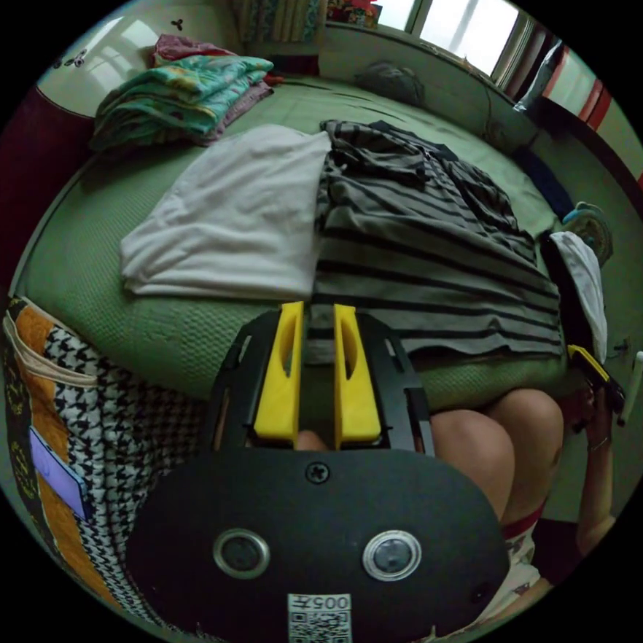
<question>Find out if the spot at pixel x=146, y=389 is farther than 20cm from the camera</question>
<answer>yes</answer>
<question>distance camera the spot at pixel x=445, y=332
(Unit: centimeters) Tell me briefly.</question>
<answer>In camera coordinates, the spot at pixel x=445, y=332 has a depth of 29.5cm.</answer>
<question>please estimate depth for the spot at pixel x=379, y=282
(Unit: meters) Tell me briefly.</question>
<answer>The distance between the lens and the spot at pixel x=379, y=282 is 0.296m.</answer>
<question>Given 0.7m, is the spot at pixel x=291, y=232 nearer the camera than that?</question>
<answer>yes</answer>
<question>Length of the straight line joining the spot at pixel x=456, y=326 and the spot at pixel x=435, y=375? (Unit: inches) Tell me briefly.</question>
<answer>Going straight from the spot at pixel x=456, y=326 to the spot at pixel x=435, y=375 covers 3.7in.</answer>
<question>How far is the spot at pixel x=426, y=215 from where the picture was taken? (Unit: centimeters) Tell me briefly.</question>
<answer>Relative to the camera, the spot at pixel x=426, y=215 sits at a depth of 34.0cm.</answer>
